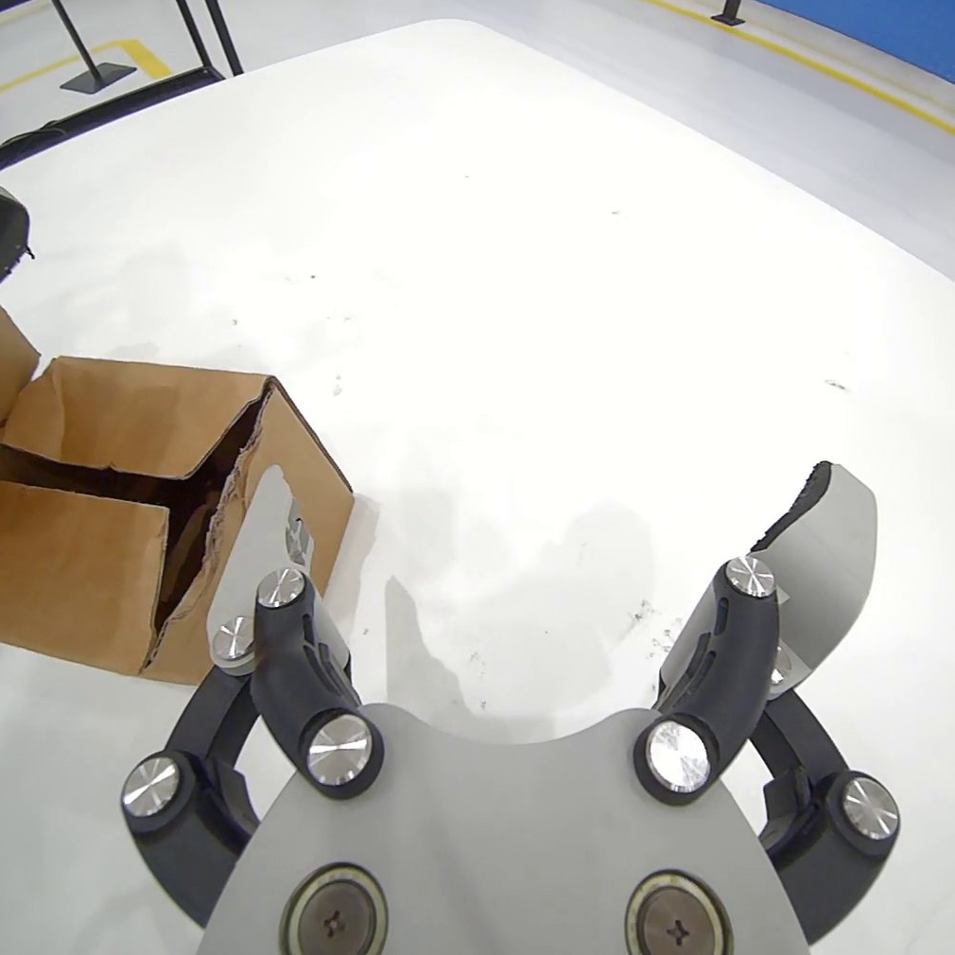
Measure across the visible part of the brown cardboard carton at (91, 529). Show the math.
Actual span ≈ 8.1 cm
Endpoints: (42, 651), (158, 365)
Span in pixels = sqrt((158 - 42)^2 + (651 - 365)^2) = 309 px
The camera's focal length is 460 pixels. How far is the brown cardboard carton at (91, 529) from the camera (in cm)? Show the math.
Depth = focal length * actual span / span in pixels = 460 * 8.1 / 309 = 12.1 cm
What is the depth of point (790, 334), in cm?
25.1
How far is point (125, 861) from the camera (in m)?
0.143
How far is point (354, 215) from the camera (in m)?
0.304
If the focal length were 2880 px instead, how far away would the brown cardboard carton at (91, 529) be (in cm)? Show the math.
Depth = focal length * actual span / span in pixels = 2880 * 8.1 / 309 = 75.5 cm
